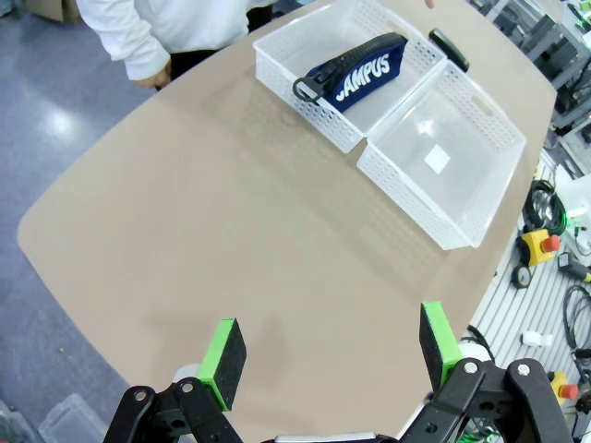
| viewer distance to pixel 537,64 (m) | 1.85 |
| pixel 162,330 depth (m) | 0.37 |
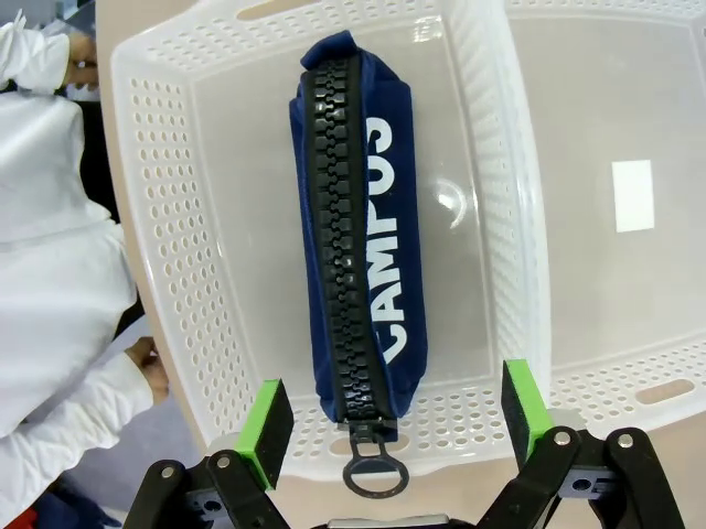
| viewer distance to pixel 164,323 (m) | 0.22 |
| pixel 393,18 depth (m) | 0.22 |
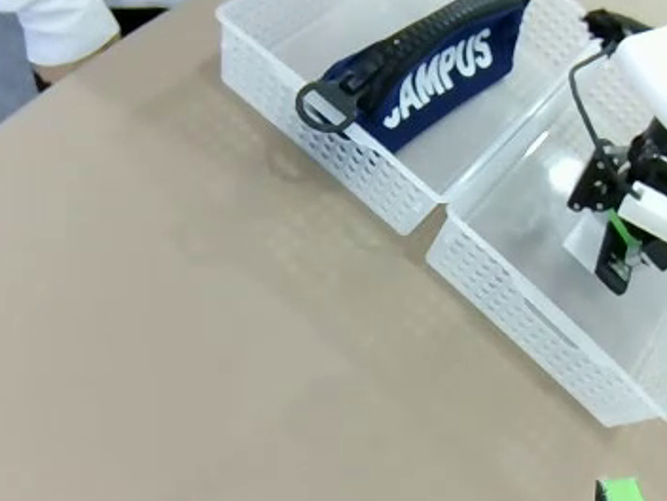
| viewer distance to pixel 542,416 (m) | 0.48 |
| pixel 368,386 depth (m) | 0.46 |
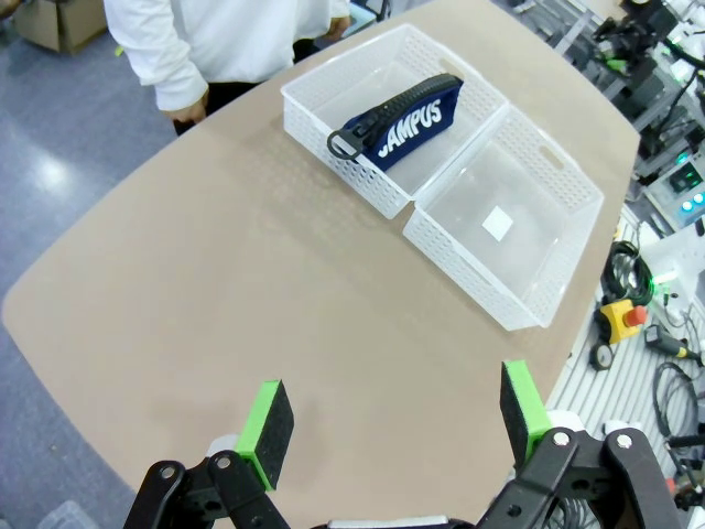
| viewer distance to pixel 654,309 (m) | 0.77 |
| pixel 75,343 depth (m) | 0.36 |
